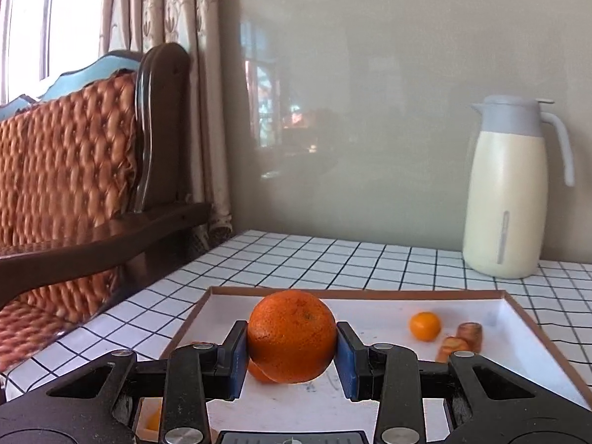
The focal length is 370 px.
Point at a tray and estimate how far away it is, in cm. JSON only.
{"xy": [379, 315], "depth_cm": 38.6}
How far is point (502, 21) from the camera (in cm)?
50.4
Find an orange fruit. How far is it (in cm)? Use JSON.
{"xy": [291, 333], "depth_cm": 13.0}
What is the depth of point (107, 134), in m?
0.660
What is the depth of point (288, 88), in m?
0.706
